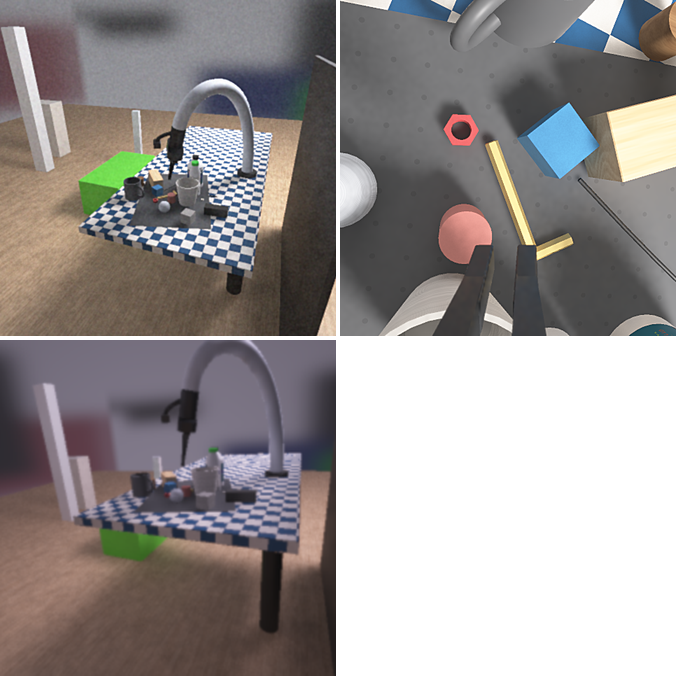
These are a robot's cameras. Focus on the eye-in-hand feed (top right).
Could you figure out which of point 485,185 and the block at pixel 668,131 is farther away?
Point 485,185.
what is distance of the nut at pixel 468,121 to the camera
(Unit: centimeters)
~22.4 centimeters.
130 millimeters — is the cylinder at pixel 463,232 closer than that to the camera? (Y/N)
N.
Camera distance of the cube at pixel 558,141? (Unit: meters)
~0.211 meters.
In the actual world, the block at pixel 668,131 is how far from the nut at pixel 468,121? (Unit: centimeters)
~12.3 centimeters.
